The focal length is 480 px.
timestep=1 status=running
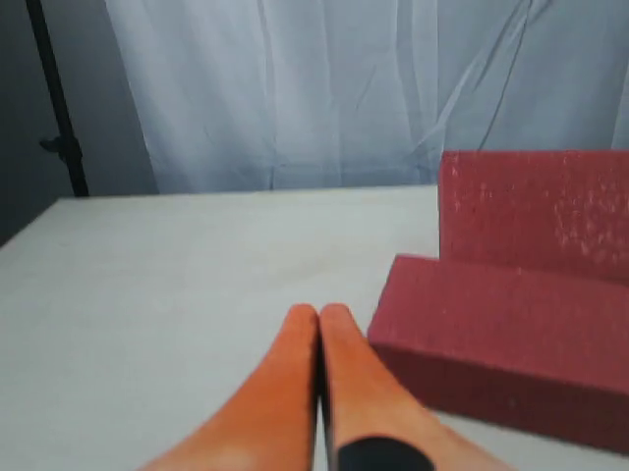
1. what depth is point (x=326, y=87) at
Approx. 68.5cm.
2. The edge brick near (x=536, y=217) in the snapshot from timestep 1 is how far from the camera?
Approx. 44.1cm.
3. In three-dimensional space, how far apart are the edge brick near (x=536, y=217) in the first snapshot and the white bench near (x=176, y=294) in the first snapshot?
Approx. 35.1cm.
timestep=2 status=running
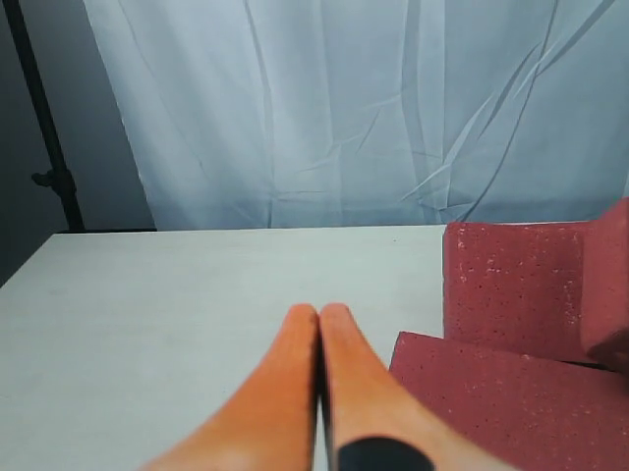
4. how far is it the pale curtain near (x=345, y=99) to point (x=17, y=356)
Approx. 47.4cm.
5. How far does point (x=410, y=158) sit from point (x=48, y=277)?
Approx. 49.5cm.
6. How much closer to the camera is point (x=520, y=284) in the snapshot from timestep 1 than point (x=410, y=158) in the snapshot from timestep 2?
29.0cm.
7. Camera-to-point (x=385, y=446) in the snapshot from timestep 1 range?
Approx. 6.2cm.
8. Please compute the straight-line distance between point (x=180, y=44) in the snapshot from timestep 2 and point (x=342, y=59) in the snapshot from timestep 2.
Approx. 20.9cm.
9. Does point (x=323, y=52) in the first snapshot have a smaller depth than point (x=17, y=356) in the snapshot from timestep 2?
No.
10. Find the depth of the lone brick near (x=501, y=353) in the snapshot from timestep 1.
Approx. 32.4cm.
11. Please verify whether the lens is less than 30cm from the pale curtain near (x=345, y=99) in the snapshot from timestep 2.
No.
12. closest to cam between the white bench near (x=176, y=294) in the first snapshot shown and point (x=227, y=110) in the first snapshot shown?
The white bench near (x=176, y=294) in the first snapshot shown.
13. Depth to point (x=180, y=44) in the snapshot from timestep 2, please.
Approx. 62.4cm.
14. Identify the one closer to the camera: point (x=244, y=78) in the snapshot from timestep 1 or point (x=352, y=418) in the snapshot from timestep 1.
Point (x=352, y=418) in the snapshot from timestep 1.
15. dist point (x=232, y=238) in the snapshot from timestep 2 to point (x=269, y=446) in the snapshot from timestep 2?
Approx. 61.2cm.
